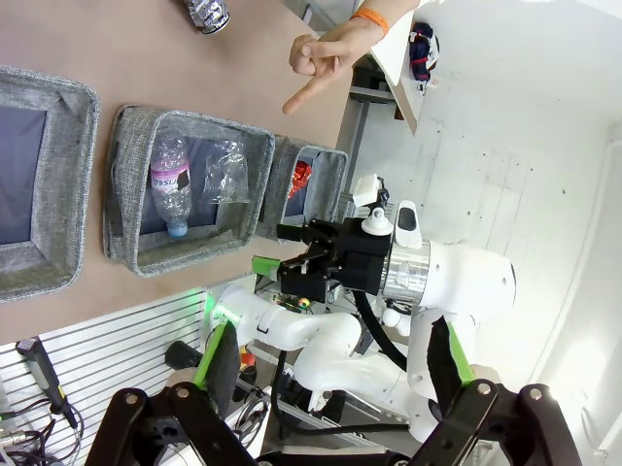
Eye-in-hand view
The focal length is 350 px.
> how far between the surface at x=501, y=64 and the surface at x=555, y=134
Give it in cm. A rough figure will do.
96 centimeters.
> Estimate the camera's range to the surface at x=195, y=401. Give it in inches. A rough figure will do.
4 inches.
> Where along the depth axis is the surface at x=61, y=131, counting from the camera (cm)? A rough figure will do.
32 centimeters.
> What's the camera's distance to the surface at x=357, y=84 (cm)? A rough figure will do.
308 centimeters.
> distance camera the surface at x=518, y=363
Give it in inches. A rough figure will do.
125 inches.
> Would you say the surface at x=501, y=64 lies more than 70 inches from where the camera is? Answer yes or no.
Yes.
